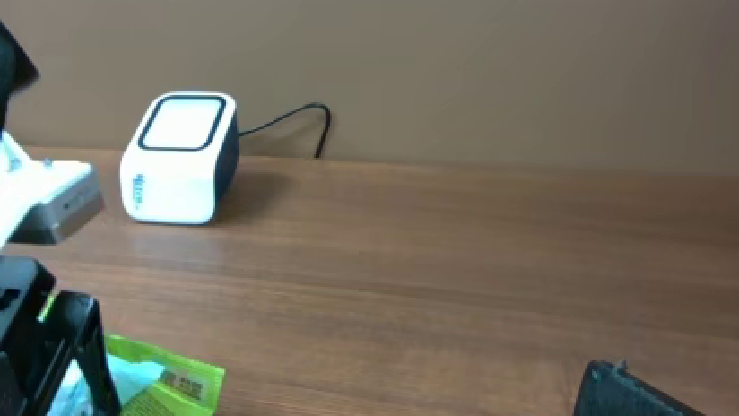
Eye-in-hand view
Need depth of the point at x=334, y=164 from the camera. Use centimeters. 62.4 cm.
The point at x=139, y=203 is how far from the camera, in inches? 19.7 in.
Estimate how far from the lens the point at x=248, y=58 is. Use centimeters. 59.9 cm.
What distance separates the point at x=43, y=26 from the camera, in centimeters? 60.3 cm.
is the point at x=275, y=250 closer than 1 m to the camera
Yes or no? Yes.
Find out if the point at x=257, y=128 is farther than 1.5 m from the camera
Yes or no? No.
